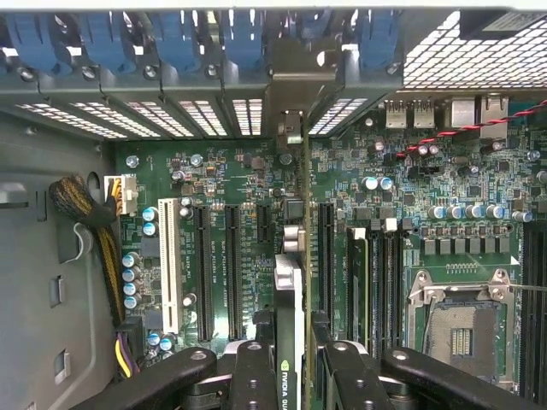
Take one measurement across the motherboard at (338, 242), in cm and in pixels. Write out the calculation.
Actual size ~ 27.6 cm
Endpoints: (120, 227), (522, 256)
Apparent size = sqrt((522 - 120)**2 + (256 - 227)**2) = 403 px
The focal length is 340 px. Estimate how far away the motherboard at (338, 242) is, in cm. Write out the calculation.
Depth = focal length * actual size / apparent size = 340 * 27.6 / 403 = 23.3 cm
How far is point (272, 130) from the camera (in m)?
0.192
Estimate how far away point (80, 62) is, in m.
0.108
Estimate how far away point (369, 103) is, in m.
0.138
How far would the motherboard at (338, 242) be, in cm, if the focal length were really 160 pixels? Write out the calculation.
Depth = focal length * actual size / apparent size = 160 * 27.6 / 403 = 11.0 cm
